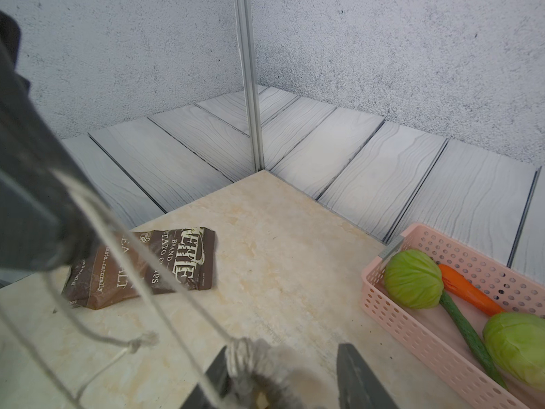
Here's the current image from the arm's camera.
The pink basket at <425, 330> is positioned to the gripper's right.
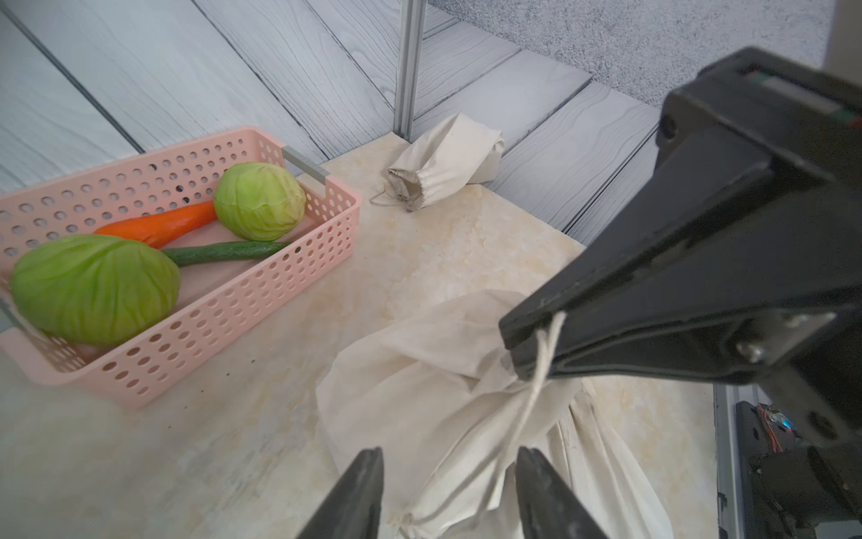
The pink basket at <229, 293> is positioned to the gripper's left.
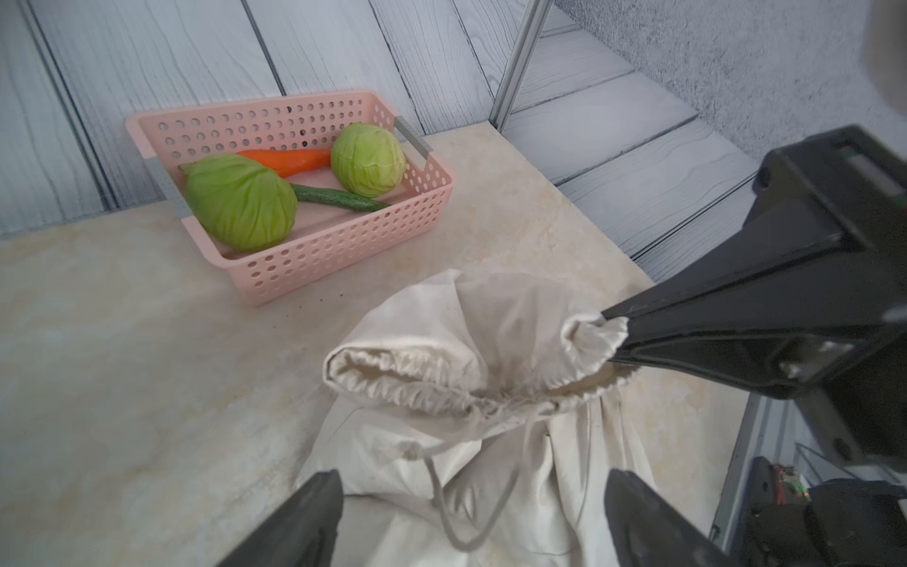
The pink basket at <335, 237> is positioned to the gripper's left.
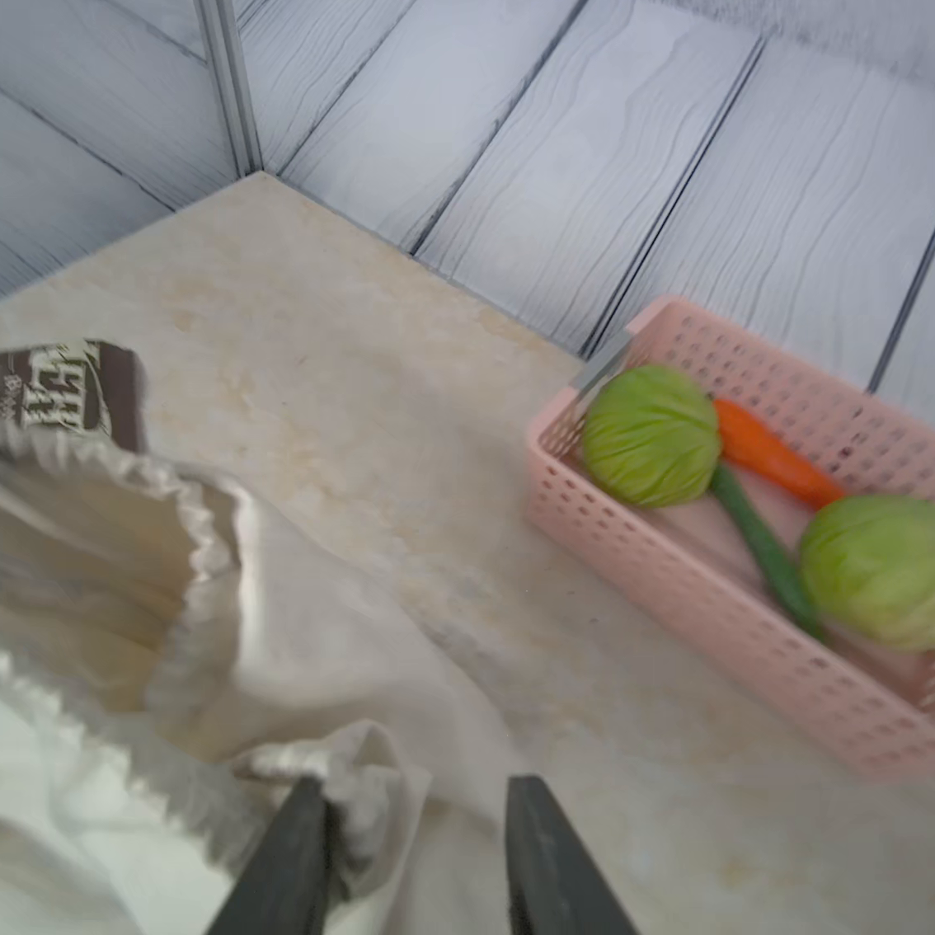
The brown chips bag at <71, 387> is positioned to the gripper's left.
